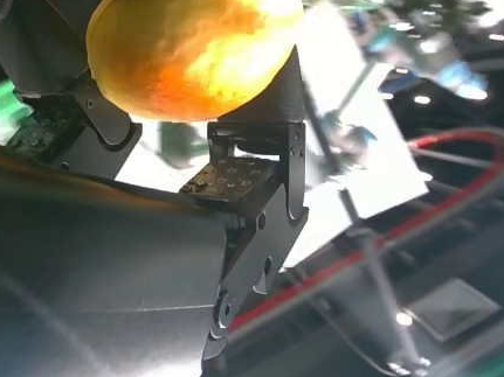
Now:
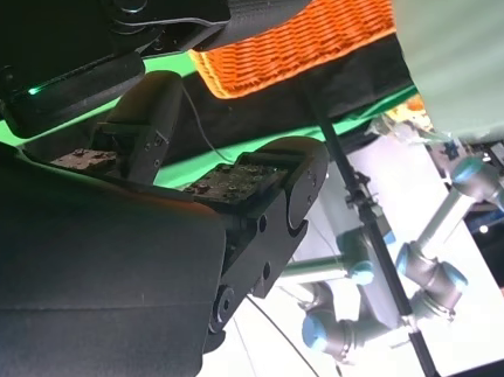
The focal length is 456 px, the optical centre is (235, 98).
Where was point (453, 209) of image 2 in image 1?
[367, 78]
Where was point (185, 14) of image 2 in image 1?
moved
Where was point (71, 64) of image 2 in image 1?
moved
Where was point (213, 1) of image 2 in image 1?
moved
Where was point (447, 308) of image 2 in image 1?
[360, 165]
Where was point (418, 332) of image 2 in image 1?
[344, 189]
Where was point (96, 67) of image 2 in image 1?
moved
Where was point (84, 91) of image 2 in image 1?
on the gripper
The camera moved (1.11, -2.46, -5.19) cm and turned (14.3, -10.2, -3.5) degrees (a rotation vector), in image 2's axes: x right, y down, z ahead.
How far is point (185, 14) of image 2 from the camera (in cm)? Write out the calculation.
In image 1: it moved, so can't triangulate
Depth ≈ 8.3 cm
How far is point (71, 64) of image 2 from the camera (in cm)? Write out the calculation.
In image 1: it moved, so can't triangulate
Depth ≈ 7.4 cm
